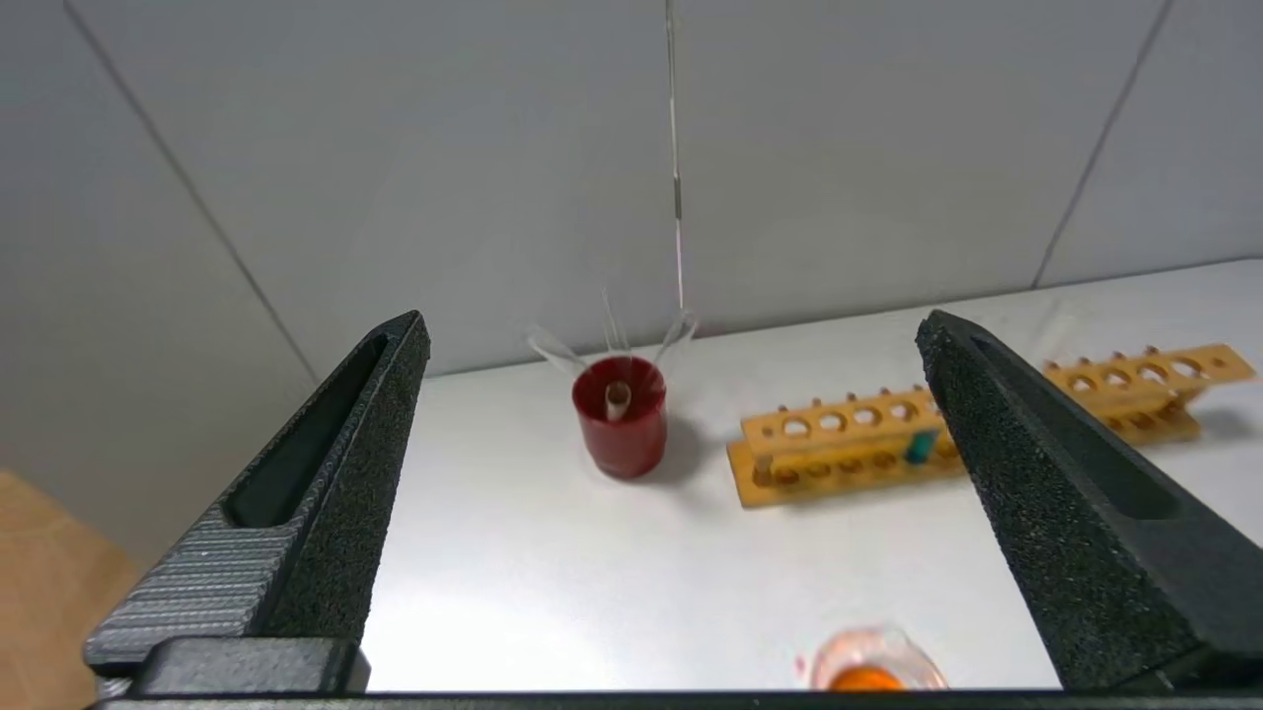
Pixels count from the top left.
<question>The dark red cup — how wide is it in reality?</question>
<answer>2.9 in</answer>
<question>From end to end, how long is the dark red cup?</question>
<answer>4.4 in</answer>
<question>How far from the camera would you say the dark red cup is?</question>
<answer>21.6 in</answer>
